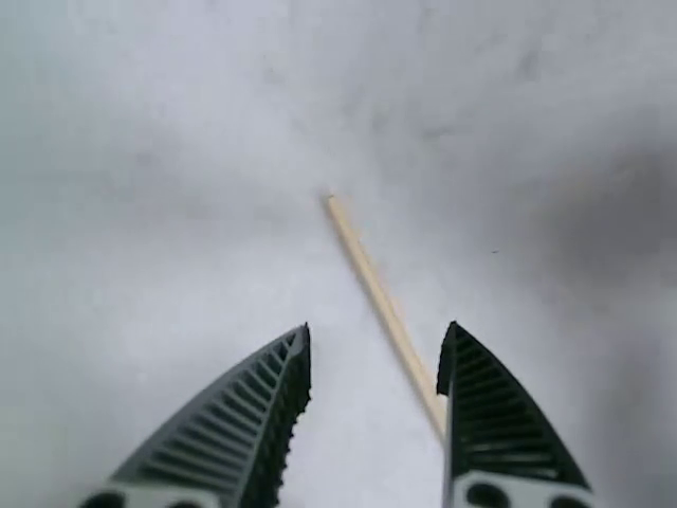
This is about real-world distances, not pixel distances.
Going straight from point [390, 103] to point [426, 150] covers 2 cm.
The distance between the camera and point [46, 297] comes out to 19 cm.
Point [140, 241] appears at a camera distance of 18 cm.
A straight line from point [276, 421] to point [140, 241] would be 11 cm long.
Point [390, 103] lies at roughly 17 cm from the camera.
Seen from the camera, point [276, 421] lies at a depth of 10 cm.
The camera is separated from point [183, 121] by 17 cm.
The distance between the camera and point [426, 150] comes out to 17 cm.
